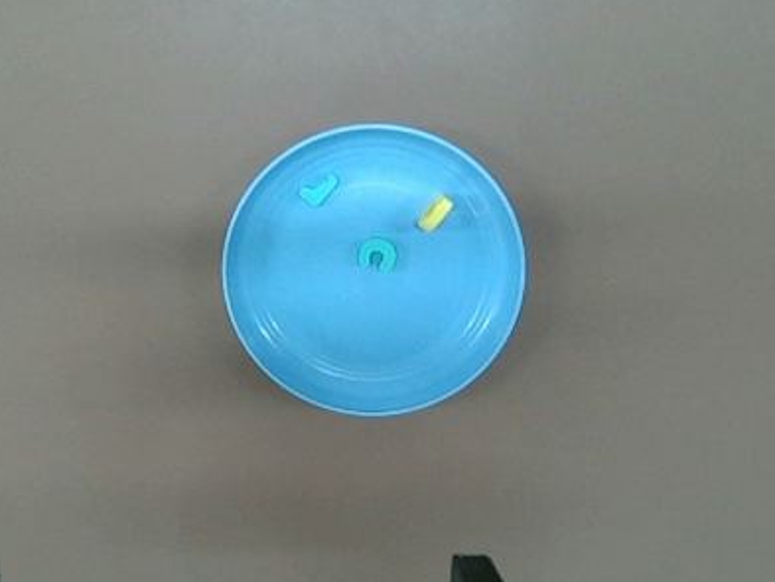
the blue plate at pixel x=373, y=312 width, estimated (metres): 0.196
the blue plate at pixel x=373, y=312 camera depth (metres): 0.529
